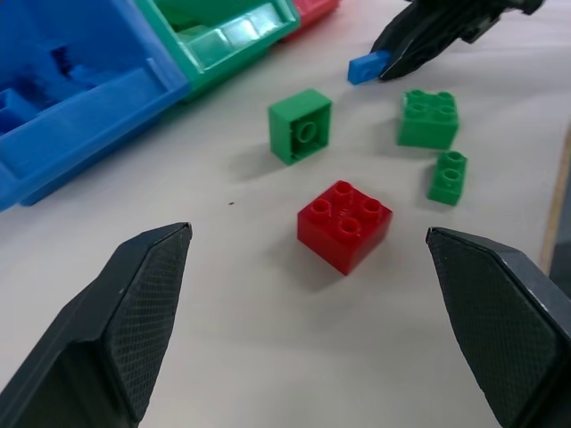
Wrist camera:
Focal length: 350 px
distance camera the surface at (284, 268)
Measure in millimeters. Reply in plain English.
Estimated at 164mm.

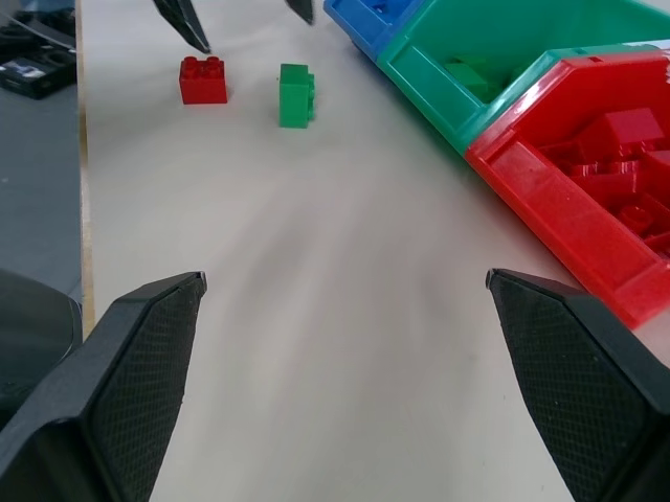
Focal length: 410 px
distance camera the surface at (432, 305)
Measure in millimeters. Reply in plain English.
Estimated at 189mm.

